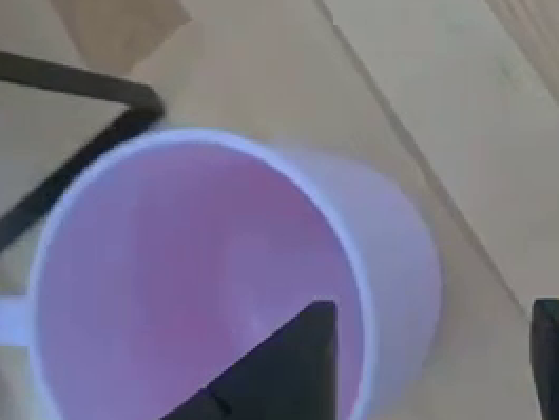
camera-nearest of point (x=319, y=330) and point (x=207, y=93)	point (x=319, y=330)
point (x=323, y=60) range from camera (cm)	23.3
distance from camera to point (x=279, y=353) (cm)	8.5
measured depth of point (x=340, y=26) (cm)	23.0
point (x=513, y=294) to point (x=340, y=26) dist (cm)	10.5
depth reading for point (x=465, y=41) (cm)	21.2
